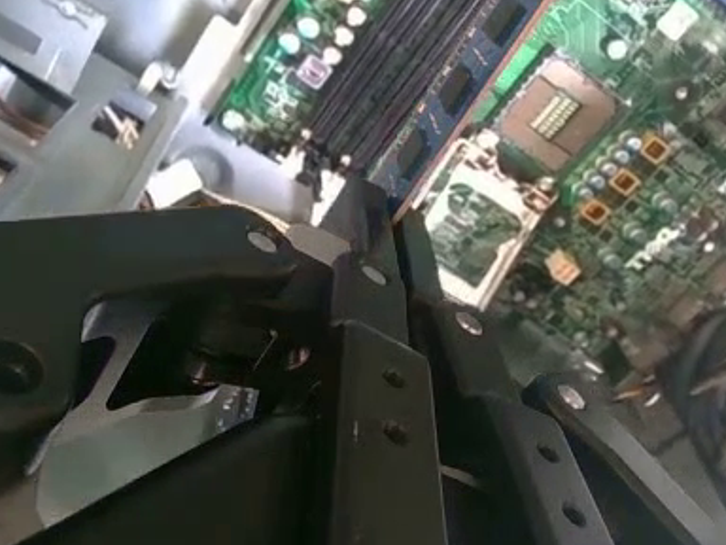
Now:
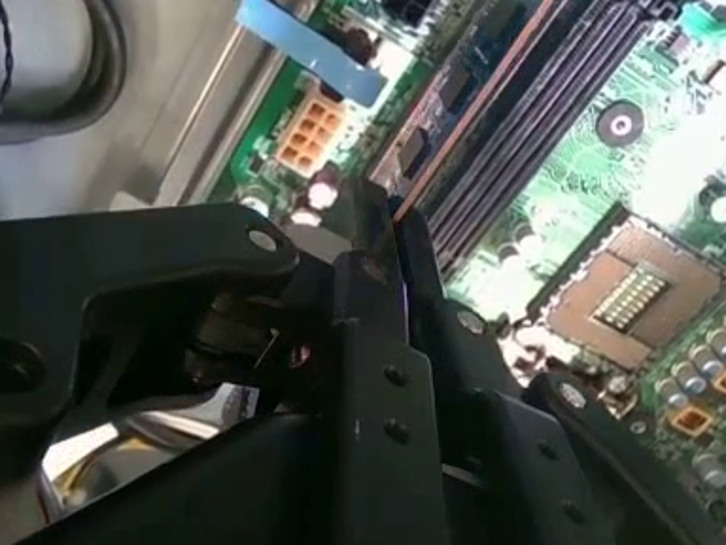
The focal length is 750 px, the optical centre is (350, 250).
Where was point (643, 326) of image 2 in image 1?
[563, 137]
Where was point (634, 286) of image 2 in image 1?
[558, 106]
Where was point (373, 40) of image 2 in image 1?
out of view
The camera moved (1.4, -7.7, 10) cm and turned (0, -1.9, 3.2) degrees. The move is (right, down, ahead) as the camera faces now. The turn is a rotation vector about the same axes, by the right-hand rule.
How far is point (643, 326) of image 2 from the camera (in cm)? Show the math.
Match in image 1: (563, 137)
Lens distortion: small
Corrected for the turn = (563, 137) rotated by (0, 1.9, -3.2) degrees = (583, 123)
Parallax in y = 123 - 326 = -203 px
Pixels from centre = 123 - 250 = -127 px
Depth = (focal length * move down - pixels from centre * move ahead) / parallax = (750 * (-7.7) - (-127) * 10) / (-203) = (-5775 - (-1270)) / (-203) = -4505 / (-203) = 22.2 cm
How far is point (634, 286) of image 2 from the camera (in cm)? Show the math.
Match in image 1: (558, 106)
Lens distortion: small
Corrected for the turn = (558, 106) rotated by (0, 1.9, -3.2) degrees = (577, 92)
Parallax in y = 92 - 286 = -194 px
Pixels from centre = 92 - 250 = -158 px
Depth = (focal length * move down - pixels from centre * move ahead) / parallax = (750 * (-7.7) - (-158) * 10) / (-194) = (-5775 - (-1580)) / (-194) = -4195 / (-194) = 21.6 cm
